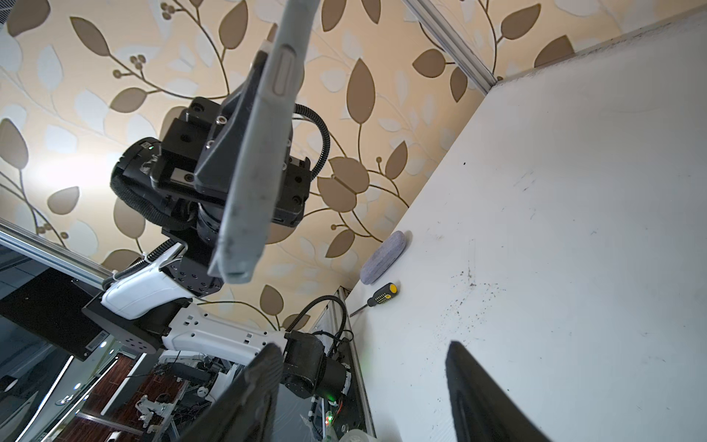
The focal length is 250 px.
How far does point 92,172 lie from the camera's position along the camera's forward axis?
0.604 metres

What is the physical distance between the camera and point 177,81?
1.960 ft

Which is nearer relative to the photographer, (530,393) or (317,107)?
(530,393)

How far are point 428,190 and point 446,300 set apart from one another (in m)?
0.323

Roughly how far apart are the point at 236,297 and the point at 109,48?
0.639 m

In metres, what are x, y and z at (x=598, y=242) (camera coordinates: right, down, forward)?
(0.261, 0.028, 0.274)

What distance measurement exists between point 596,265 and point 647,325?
65 mm

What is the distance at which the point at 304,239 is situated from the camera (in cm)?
74.2

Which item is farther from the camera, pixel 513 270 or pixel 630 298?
pixel 513 270

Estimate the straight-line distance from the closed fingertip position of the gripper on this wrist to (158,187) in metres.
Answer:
0.182

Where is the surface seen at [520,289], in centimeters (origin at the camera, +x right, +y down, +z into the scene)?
(20.2, 9.0, 31.7)

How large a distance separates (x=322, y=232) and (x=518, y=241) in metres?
0.521

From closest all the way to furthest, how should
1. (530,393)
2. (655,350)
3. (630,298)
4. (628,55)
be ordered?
1. (655,350)
2. (630,298)
3. (530,393)
4. (628,55)

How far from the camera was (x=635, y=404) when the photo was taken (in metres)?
0.193

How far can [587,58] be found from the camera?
1.461ft

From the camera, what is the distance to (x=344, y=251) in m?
0.775

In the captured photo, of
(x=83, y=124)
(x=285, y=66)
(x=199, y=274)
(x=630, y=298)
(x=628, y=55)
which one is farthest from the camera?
(x=83, y=124)

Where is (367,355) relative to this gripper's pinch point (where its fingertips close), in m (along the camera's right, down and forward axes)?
(0.012, 0.214, 0.401)

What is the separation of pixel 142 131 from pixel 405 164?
68.9 cm

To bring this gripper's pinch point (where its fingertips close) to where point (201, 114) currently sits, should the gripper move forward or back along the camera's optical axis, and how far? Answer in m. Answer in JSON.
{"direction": "forward", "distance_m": 0.099}

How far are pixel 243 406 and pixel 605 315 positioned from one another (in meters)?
0.316

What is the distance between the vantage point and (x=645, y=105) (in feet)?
1.029

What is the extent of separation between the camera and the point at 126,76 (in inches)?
22.68

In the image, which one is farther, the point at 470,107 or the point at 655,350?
the point at 470,107

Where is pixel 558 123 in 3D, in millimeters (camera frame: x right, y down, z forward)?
(330, -145, 419)

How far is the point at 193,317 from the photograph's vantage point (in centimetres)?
43.7

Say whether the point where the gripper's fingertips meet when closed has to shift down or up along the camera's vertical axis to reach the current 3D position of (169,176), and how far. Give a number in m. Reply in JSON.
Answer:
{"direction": "up", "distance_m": 0.076}
